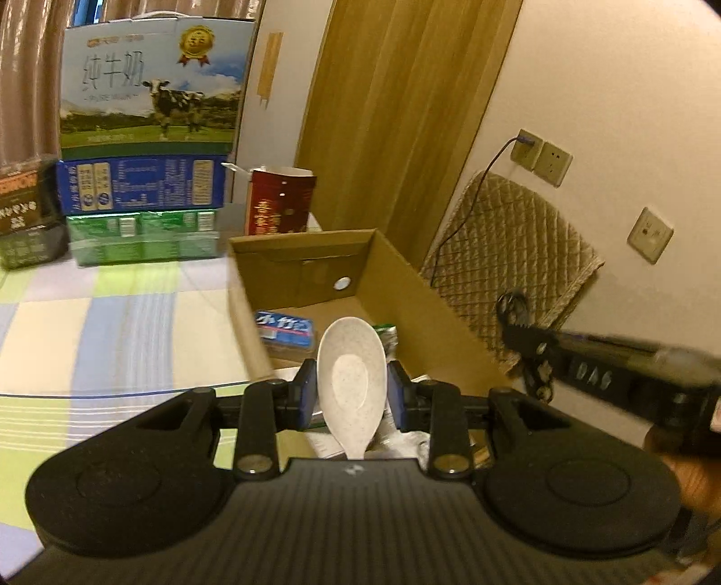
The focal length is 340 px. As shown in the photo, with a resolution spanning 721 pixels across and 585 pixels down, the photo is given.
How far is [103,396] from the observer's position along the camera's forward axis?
297 millimetres

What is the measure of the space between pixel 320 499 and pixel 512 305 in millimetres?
205

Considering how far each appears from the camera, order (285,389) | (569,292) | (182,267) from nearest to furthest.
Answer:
(285,389) → (182,267) → (569,292)

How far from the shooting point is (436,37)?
605mm

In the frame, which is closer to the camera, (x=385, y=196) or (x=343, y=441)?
(x=343, y=441)

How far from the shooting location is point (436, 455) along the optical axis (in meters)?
0.064

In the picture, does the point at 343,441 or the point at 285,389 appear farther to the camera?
the point at 343,441

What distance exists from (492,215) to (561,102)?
0.349 metres

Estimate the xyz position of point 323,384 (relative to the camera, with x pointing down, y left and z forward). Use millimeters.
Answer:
(45, 14, 150)

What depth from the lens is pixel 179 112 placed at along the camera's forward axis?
360 millimetres

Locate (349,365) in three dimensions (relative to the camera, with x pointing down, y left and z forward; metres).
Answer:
(0.038, 0.003, 0.158)

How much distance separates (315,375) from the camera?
0.449ft

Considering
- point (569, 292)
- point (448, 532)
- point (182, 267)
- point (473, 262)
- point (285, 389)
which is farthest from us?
point (473, 262)

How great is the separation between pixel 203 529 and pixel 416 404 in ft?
0.256

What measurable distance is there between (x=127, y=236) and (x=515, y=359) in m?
0.814

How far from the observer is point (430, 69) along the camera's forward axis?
661 millimetres

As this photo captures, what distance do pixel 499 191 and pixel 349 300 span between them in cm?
49.9

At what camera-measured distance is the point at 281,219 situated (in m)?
0.513

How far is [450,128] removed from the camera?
80.1 cm

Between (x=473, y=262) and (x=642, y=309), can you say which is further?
(x=473, y=262)

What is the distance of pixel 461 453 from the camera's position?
0.210ft

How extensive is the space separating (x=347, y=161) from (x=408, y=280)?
17.15 inches

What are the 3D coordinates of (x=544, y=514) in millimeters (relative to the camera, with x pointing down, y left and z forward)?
(39, -32, 41)
